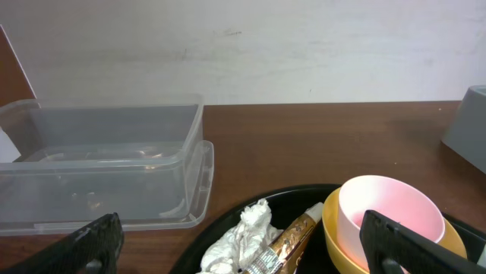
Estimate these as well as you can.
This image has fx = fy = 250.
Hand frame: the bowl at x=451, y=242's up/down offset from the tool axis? down: 0.103m
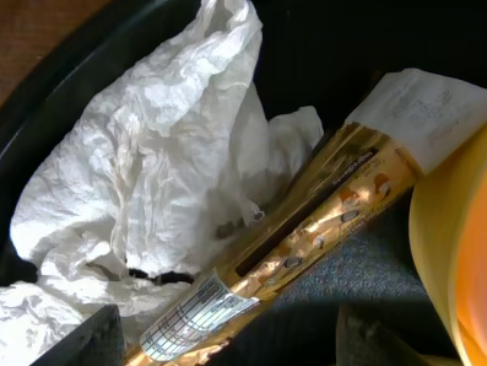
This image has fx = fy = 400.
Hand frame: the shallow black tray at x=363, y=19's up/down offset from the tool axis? up: 0.064m
